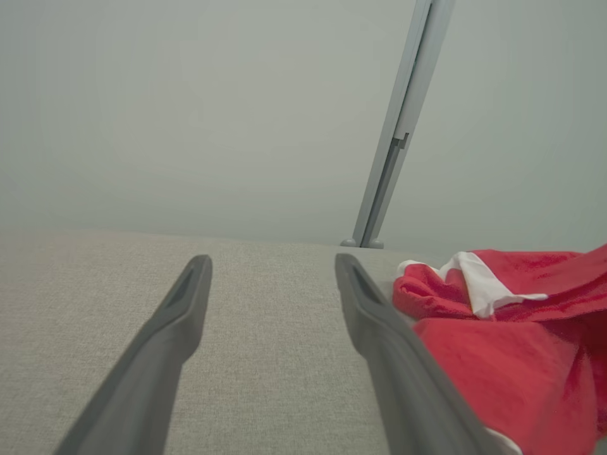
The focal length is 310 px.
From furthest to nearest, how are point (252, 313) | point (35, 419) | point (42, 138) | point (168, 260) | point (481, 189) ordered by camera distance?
1. point (481, 189)
2. point (42, 138)
3. point (168, 260)
4. point (252, 313)
5. point (35, 419)

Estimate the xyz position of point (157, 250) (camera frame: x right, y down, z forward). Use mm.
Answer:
(-174, 28, 357)

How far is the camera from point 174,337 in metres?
0.071

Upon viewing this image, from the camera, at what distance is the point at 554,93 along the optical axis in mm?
701

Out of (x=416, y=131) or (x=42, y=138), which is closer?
(x=42, y=138)

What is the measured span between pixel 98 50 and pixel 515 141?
2.830 ft

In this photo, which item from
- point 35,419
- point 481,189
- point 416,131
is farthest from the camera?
point 481,189

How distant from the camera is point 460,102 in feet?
2.244

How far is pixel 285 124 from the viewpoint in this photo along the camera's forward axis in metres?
0.623

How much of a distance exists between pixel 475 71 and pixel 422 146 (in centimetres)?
17.3

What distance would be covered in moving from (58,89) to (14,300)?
0.435m

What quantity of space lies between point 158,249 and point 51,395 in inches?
7.90

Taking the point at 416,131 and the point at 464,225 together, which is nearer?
the point at 416,131

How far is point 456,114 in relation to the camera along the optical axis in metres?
0.694

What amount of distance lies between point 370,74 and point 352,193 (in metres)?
0.242

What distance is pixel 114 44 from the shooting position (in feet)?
1.638

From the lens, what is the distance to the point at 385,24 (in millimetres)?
593

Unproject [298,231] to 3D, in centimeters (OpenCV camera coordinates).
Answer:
(-1.2, 1.1, 72.7)

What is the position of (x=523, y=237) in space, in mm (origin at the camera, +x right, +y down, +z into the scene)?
(582, 27, 850)

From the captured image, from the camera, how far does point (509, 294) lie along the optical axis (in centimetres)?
25.5

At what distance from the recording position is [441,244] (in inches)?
32.50

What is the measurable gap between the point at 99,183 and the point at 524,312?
68.5 cm

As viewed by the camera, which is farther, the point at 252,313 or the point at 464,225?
the point at 464,225
